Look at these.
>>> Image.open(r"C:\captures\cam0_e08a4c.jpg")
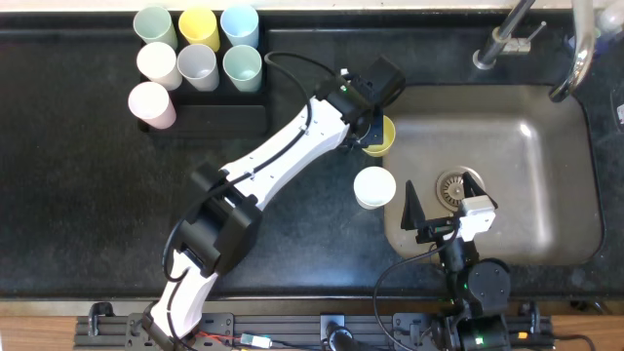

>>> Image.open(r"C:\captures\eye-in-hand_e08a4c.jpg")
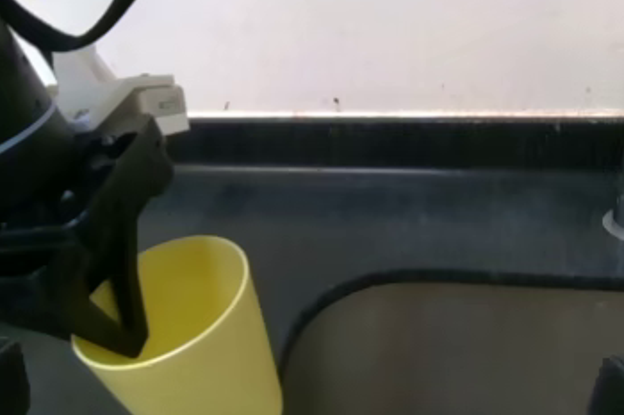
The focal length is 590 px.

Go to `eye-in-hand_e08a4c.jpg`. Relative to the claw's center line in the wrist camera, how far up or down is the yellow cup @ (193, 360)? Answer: Down 85 millimetres
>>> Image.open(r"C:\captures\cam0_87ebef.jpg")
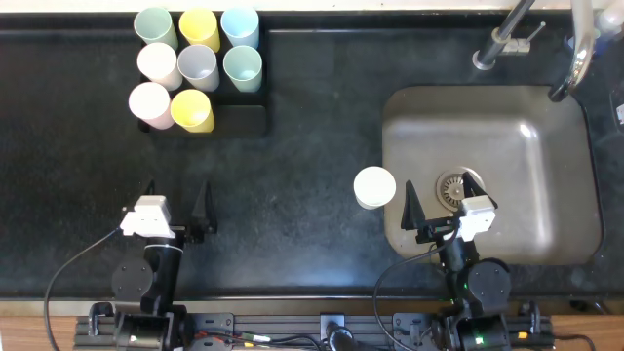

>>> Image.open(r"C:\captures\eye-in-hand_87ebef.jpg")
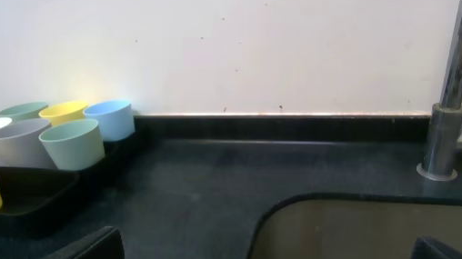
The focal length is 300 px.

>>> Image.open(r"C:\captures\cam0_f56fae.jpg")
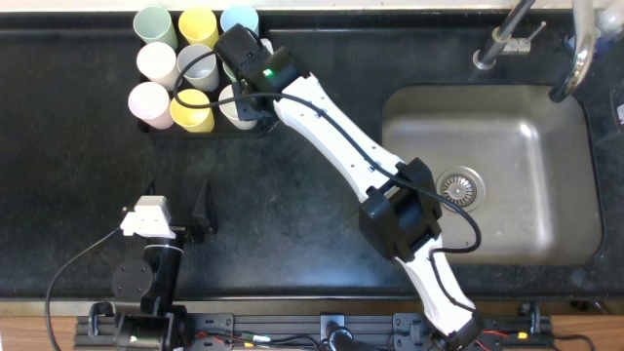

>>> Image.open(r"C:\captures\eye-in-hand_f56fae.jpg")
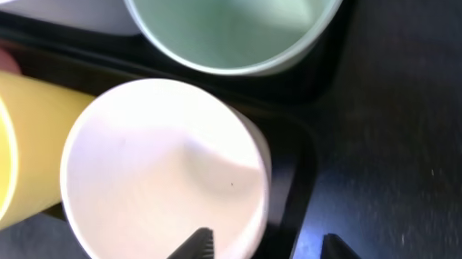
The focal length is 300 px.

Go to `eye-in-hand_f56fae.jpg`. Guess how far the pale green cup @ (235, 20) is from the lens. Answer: About 180 millimetres
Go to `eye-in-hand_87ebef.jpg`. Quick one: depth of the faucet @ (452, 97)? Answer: About 350 millimetres
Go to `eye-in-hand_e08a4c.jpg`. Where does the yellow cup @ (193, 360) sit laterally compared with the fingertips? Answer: Left 46 millimetres
